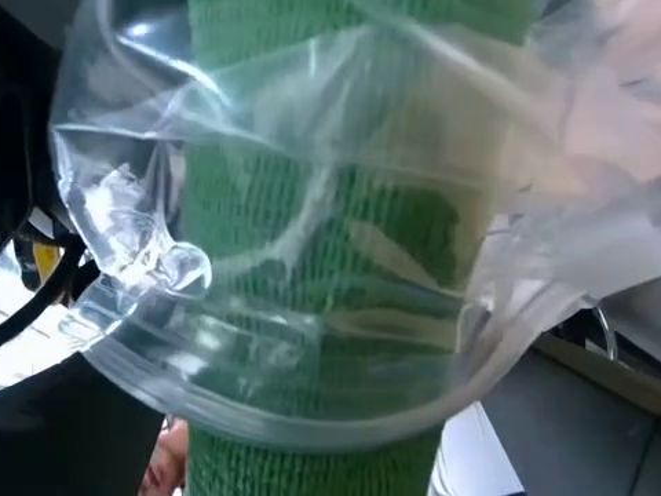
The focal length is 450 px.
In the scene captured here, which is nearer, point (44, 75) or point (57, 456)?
point (57, 456)

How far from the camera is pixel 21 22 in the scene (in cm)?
8.2

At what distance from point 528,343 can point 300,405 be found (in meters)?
0.044

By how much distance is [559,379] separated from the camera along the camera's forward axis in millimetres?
77

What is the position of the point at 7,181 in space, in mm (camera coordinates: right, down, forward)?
(-72, -15, 92)

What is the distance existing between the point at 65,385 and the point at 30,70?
0.210 ft

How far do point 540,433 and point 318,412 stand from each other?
0.041m

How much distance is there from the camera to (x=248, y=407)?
0.228 feet

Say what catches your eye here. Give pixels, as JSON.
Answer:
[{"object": "bandage", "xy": [328, 207]}]

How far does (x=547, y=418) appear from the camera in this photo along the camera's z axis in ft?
0.264

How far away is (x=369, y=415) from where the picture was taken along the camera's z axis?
7.3 centimetres

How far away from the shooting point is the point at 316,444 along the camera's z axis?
0.229 ft

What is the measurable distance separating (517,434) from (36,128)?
0.383 ft

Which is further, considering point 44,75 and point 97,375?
point 44,75

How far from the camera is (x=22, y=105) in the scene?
0.279 feet

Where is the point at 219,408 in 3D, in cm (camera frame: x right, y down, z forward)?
(-1.7, 2.5, 6.8)

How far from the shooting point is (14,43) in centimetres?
7.9
